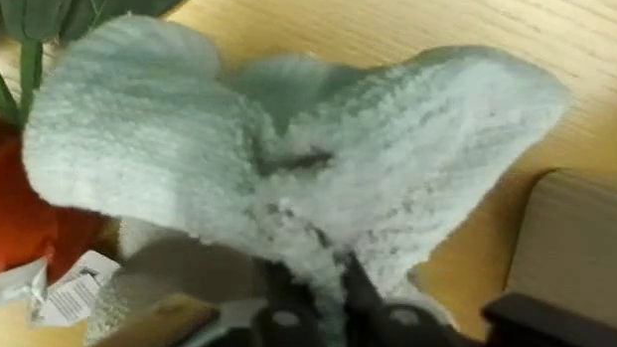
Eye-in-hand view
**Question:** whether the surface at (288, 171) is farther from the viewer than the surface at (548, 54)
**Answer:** nope

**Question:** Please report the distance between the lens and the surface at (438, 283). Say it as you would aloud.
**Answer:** thirty-nine centimetres

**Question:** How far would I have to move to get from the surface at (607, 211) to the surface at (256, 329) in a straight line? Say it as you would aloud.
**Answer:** twenty-three centimetres

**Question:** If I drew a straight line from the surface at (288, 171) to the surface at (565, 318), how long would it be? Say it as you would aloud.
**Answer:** six centimetres

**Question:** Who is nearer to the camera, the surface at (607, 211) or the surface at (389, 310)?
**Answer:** the surface at (389, 310)

